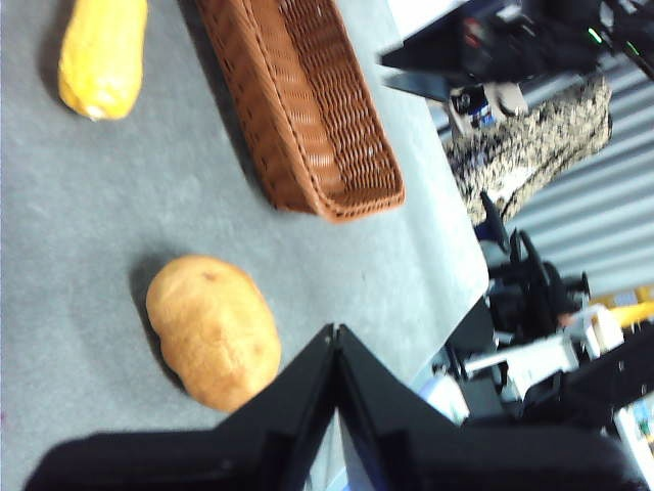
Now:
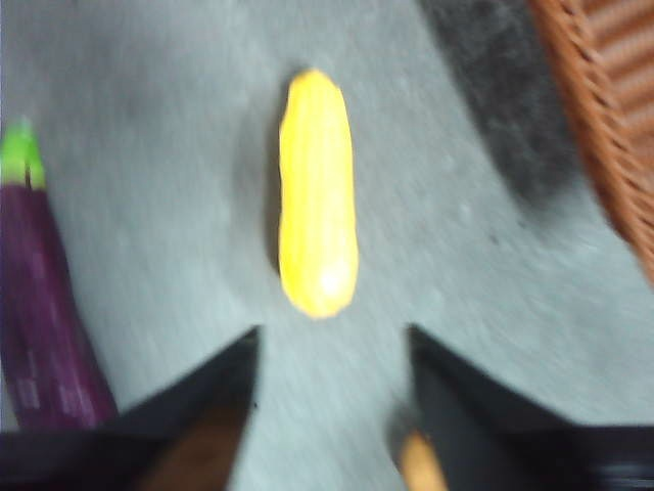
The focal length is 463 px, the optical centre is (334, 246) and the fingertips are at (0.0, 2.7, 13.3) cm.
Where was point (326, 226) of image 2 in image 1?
[122, 36]
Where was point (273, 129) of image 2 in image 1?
out of view
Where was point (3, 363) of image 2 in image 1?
out of view
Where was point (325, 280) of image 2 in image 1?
[113, 75]
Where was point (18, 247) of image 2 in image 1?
out of view
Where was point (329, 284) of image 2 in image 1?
[116, 80]
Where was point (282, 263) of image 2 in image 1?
[67, 51]
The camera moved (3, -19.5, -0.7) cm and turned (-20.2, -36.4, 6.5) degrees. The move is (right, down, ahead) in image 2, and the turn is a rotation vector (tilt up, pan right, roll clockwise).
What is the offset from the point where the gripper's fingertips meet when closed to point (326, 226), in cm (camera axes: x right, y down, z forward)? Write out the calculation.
In image 1: (122, 36)
Lens distortion: small
With the camera's turn undone = (122, 36) rotated by (20.2, 36.4, -6.5) degrees = (385, -160)
Parallax in y = -160 - 226 = -386 px
Pixels from centre = -160 - 246 = -406 px
Depth = (focal length * move down - pixels from centre * move ahead) / parallax = (463 * (-19.5) - (-406) * (-0.7)) / (-386) = (-9028.5 - 284.2) / (-386) = -9312.7 / (-386) = 24.1 cm
Right of the camera = (x - centre x) * depth / focal length = (326 - 334) * 24.1 / 463 = -0.4 cm
Down from the camera = (y - centre y) * depth / focal length = (226 - 246) * 24.1 / 463 = -1.0 cm
Offset = (right, down, depth) - fingertips = (-0.4, -1.0, 24.1) - (0.0, 2.7, 13.3) = (-0.4, -3.7, 10.8) cm
Between the fingers? no
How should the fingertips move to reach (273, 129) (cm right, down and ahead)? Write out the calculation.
In image 1: out of view, so can't triangulate
Depth by eye ≈ 28.5 cm
Right of the camera = (x - centre x) * depth / focal length = (273 - 334) * 28.5 / 463 = -3.8 cm
Down from the camera = (y - centre y) * depth / focal length = (129 - 246) * 28.5 / 463 = -7.2 cm
Offset = (right, down, depth) - fingertips = (-3.8, -7.2, 28.5) - (0.0, 2.7, 13.3) = (-3.8, -9.9, 15.2) cm
Between the fingers? no
